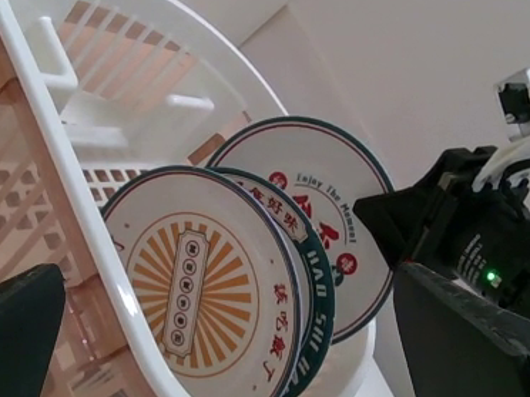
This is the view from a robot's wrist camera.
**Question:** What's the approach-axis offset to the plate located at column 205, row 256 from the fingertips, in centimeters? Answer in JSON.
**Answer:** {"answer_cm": 14.7}

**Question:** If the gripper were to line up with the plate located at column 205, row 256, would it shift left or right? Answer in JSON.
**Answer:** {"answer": "left"}

